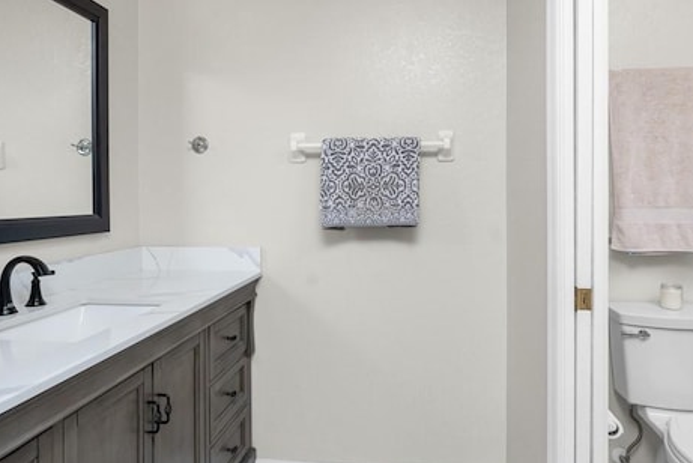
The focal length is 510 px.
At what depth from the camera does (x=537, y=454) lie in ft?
5.42

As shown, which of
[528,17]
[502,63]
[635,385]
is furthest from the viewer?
[502,63]

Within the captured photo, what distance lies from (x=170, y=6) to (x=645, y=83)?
191cm

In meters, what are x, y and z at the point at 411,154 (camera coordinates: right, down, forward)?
(0.26, -0.31, 1.98)

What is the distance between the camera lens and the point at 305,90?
2.12m

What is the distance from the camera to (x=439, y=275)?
83.5 inches

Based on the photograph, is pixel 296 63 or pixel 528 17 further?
pixel 296 63

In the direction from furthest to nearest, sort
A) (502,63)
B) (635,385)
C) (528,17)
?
(502,63), (528,17), (635,385)

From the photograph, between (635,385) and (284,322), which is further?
(284,322)

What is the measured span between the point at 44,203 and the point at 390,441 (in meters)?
1.62

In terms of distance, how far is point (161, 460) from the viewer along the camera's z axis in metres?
1.45

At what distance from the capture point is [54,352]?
1.09 metres

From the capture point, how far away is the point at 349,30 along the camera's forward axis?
2.08m

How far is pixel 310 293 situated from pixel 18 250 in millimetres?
1073

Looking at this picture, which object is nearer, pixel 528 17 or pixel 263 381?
pixel 528 17

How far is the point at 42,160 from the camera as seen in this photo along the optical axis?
169 centimetres

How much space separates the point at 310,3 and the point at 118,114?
0.93m

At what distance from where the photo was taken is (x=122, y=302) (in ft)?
5.33

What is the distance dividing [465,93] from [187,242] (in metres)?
1.36

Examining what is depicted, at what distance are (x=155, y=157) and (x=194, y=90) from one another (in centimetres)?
34

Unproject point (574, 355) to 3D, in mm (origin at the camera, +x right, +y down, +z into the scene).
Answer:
(627, 337, 1399)

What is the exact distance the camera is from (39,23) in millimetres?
1650

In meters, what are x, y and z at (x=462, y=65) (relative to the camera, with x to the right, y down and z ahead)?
(0.48, -0.69, 2.04)
